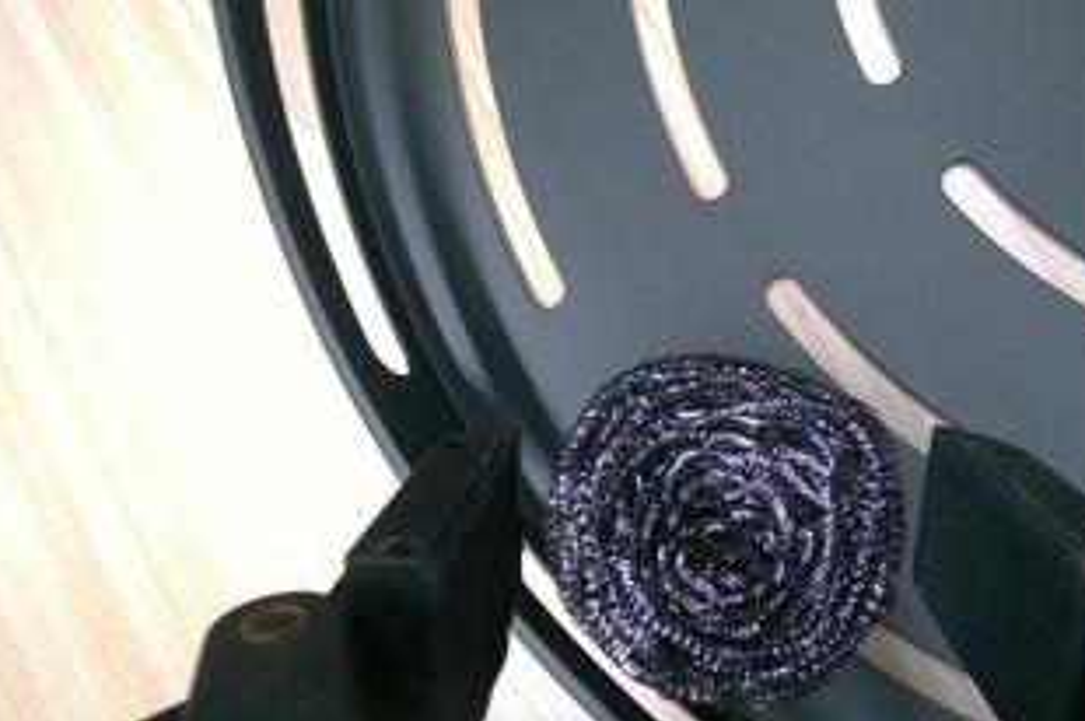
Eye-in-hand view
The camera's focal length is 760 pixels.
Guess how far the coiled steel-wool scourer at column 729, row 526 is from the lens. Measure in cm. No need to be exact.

10cm

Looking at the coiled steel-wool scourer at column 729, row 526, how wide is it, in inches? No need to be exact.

2in

